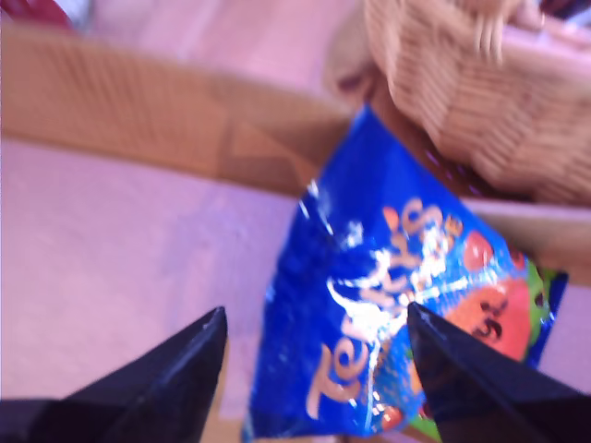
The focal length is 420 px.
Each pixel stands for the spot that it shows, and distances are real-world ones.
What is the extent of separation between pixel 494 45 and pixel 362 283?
9.0cm

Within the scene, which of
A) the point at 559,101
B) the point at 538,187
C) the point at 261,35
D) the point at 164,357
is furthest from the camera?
the point at 261,35

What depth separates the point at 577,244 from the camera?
182mm

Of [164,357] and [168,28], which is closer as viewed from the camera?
[164,357]

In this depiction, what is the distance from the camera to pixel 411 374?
150mm

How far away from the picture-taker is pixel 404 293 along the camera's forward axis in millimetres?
151

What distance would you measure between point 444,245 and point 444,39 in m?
0.07

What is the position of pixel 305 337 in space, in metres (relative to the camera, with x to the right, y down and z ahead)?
(0.001, 0.038, 0.142)

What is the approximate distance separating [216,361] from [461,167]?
6.85 inches

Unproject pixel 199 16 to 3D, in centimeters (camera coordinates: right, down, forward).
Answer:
(-7.3, -15.0, 30.0)

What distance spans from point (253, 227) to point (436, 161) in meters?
0.11

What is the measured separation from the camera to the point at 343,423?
0.14 meters

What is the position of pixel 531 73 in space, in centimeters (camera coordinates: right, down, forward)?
(7.6, -5.1, 13.9)

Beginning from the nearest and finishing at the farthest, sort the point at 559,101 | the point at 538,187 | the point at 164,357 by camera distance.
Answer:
the point at 164,357, the point at 559,101, the point at 538,187

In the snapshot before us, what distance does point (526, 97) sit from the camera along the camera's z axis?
148 mm

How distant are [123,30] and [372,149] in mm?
249

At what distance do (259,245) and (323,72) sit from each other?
0.12 m

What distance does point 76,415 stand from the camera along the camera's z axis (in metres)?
0.06

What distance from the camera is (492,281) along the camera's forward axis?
16.5cm

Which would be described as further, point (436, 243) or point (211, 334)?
point (436, 243)

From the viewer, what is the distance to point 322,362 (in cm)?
14.3

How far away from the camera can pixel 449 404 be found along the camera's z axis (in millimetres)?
102
